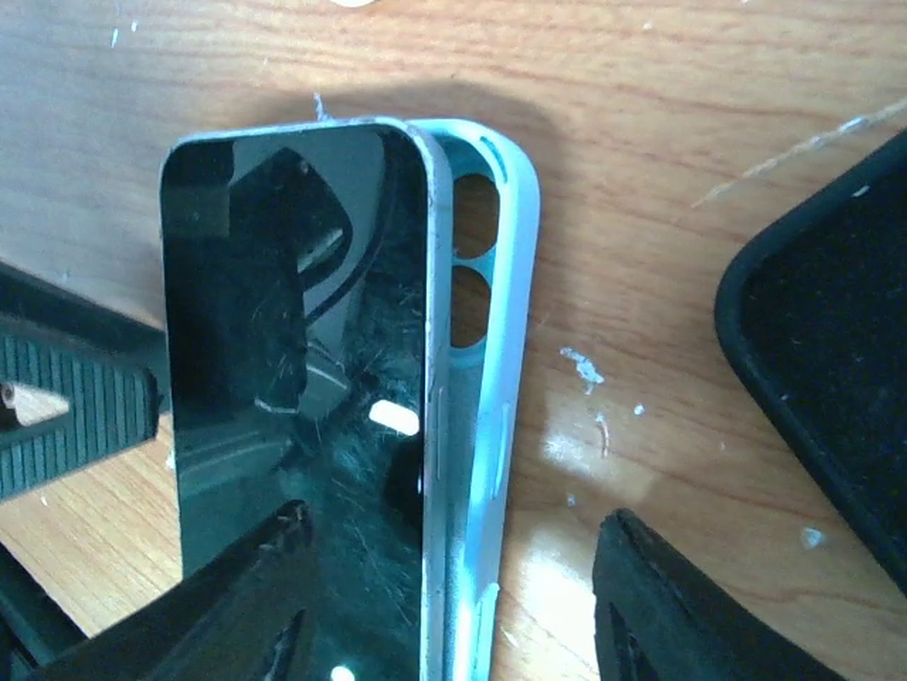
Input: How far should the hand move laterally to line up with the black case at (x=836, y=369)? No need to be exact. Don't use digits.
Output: right by two inches
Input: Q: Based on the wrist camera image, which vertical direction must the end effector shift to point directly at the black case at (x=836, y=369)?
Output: up
